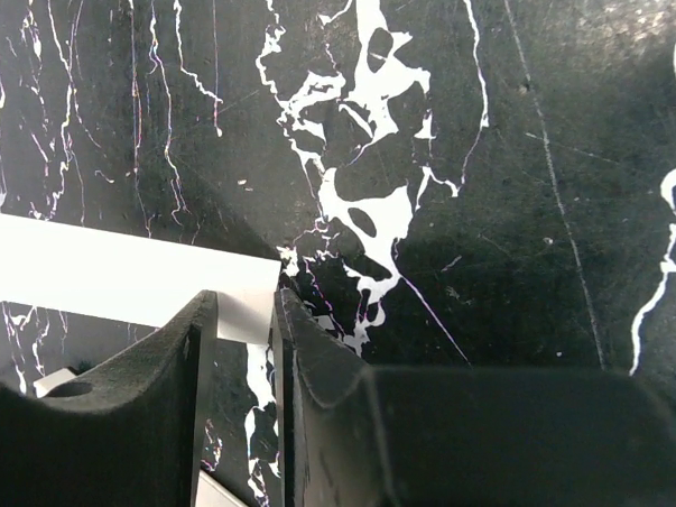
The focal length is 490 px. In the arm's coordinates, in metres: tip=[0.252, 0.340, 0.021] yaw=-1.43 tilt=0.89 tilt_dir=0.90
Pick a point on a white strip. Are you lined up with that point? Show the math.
White strip: at (15, 259)
Spot straight below the gripper: (243, 300)
Offset right in the image ≈ -0.059 m
Offset up in the image ≈ 0.011 m
Image right, in the arm's axes = (cos(yaw), sin(yaw)) = (cos(-1.43), sin(-1.43)) = (0.140, -0.990)
Image up, in the arm's axes = (-sin(yaw), cos(yaw)) = (0.990, 0.140)
Move = offset right * image right + offset up * image up = -0.059 * (0.140, -0.990) + 0.011 * (0.990, 0.140) = (0.003, 0.060) m
New position = tip + move = (0.252, 0.340) + (0.003, 0.060) = (0.255, 0.400) m
Length of the move = sqrt(0.003^2 + 0.060^2) = 0.060 m
Lined up (within 0.02 m)? 0.060 >= 0.02, so no
